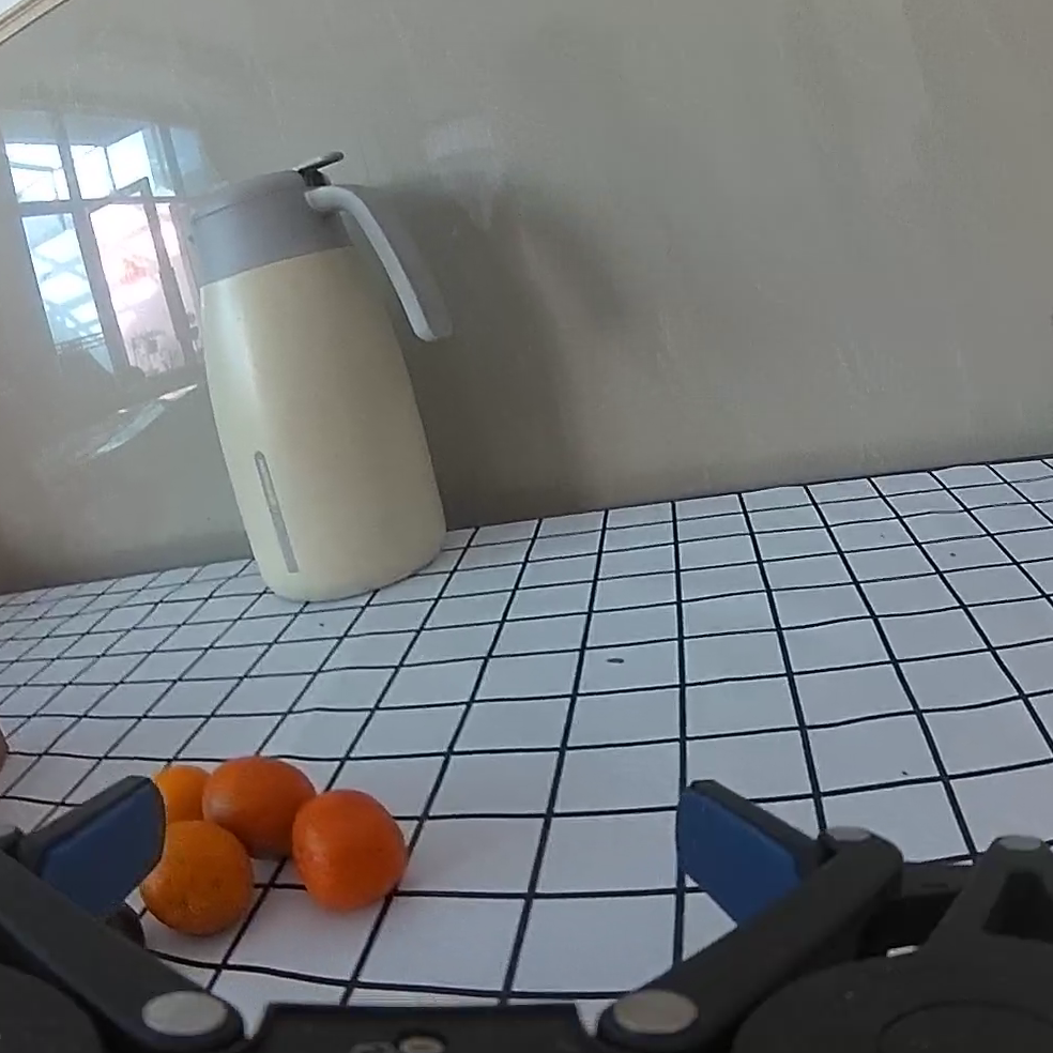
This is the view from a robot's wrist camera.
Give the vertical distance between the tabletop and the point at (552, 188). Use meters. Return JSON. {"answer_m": 0.225}
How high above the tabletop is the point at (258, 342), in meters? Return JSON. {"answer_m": 0.169}
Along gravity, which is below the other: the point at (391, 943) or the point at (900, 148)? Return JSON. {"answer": "point at (391, 943)"}
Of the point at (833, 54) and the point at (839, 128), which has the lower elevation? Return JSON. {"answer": "point at (839, 128)"}
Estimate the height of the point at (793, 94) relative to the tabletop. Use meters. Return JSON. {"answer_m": 0.267}
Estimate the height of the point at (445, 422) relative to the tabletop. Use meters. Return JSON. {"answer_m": 0.072}
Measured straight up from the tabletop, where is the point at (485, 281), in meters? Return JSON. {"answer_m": 0.168}
